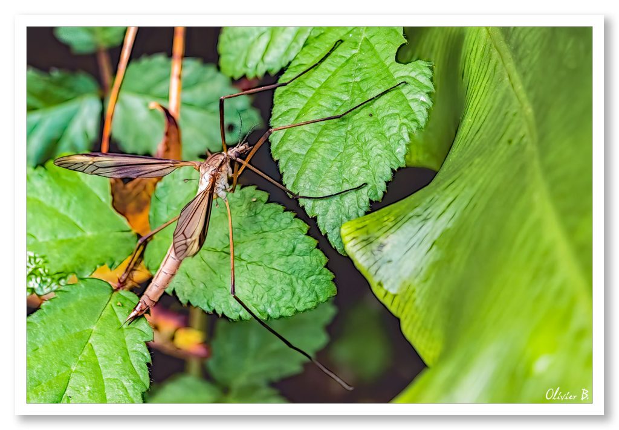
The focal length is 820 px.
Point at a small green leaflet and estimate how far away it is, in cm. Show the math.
Pixel: (350, 133)
Opposite edges: (320, 229), (376, 27)
Size in the image = √((376 - 320)² + (229 - 27)²) = 210 px
Real size ≈ 2.5 cm
Depth = focal length · real size / size in the image = 820 · 2.5 / 210 = 9.8 cm
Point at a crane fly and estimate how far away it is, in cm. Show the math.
Pixel: (202, 198)
Opposite edges: (121, 278), (405, 82)
Size in the image = √((405 - 121)² + (278 - 82)²) = 345 px
Real size ≈ 4.4 cm
Depth = focal length · real size / size in the image = 820 · 4.4 / 345 = 10.5 cm
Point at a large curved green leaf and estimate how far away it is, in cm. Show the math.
Pixel: (496, 223)
Opposite edges: (478, 399), (518, 28)
Size in the image = √((518 - 478)² + (399 - 28)²) = 373 px
Real size ≈ 4.1 cm
Depth = focal length · real size / size in the image = 820 · 4.1 / 373 = 9.0 cm
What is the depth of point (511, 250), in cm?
8.9
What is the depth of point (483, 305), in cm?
8.9
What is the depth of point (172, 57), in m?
0.12
